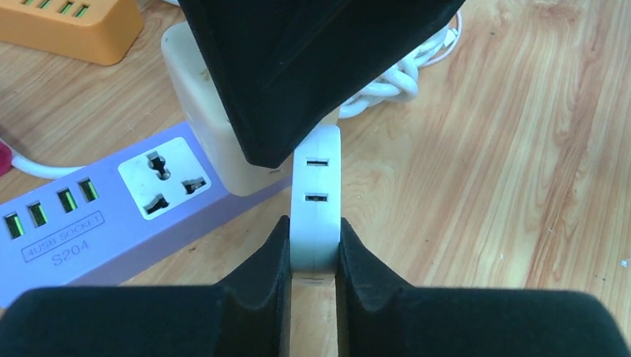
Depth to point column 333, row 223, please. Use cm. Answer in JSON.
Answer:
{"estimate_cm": 11.5}
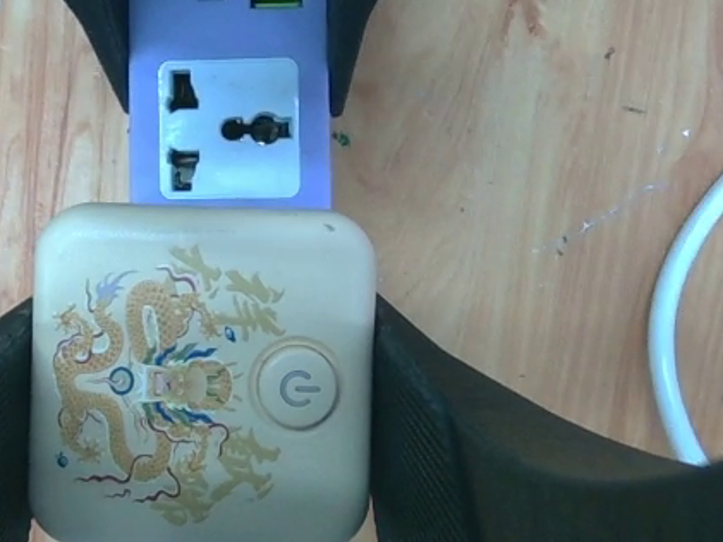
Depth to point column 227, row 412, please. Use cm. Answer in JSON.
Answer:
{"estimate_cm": 11.7}
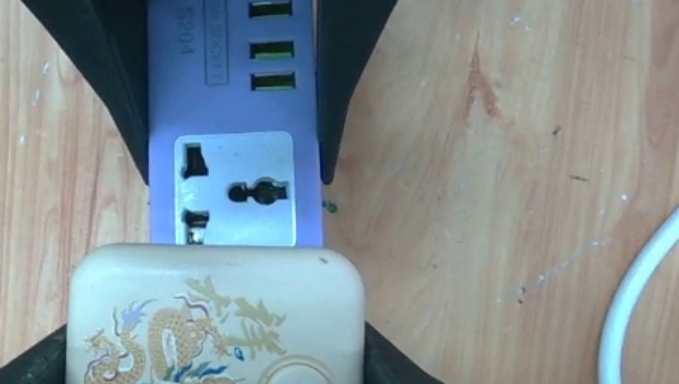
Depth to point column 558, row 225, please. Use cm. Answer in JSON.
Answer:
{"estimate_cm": 24.2}
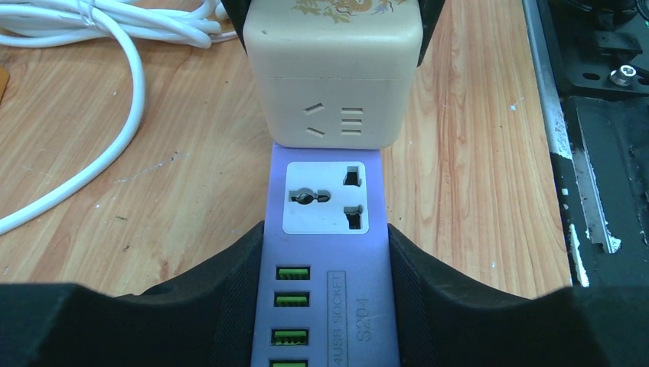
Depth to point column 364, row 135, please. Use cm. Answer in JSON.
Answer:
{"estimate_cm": 13.1}
